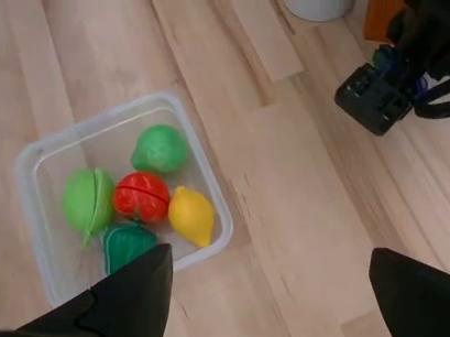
Prompt: In the robot's view, is the red tomato @ x=142, y=196 narrower than 4.3 in? (Y/N)
Response: Y

Prompt: Is the yellow lemon too wide for the fingers, given they open to 4 in? (Y/N)
Response: N

Prompt: Horizontal centring check: should the red tomato @ x=142, y=196 move left or right, with the camera held still?
Response: right

